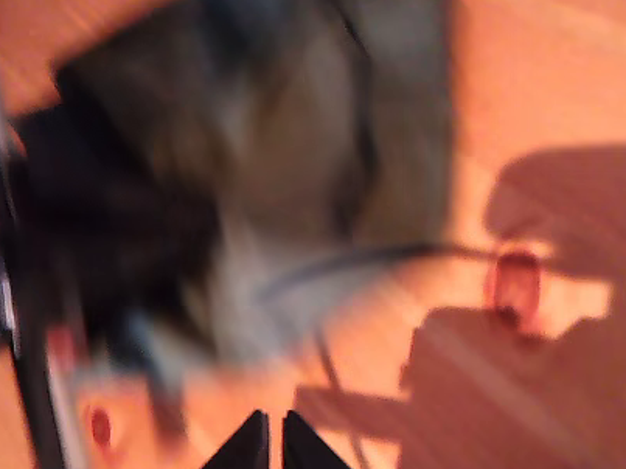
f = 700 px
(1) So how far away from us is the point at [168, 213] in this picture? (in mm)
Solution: About 263 mm.
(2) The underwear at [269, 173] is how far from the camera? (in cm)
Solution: The camera is 28.0 cm from the underwear at [269, 173].
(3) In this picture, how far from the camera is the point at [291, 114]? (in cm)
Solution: About 28.0 cm from the camera.
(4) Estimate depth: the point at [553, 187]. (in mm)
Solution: Around 225 mm.
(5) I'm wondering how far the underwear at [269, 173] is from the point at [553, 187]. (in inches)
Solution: I get 4.2 in.
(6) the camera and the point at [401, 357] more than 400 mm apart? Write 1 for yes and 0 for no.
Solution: 0
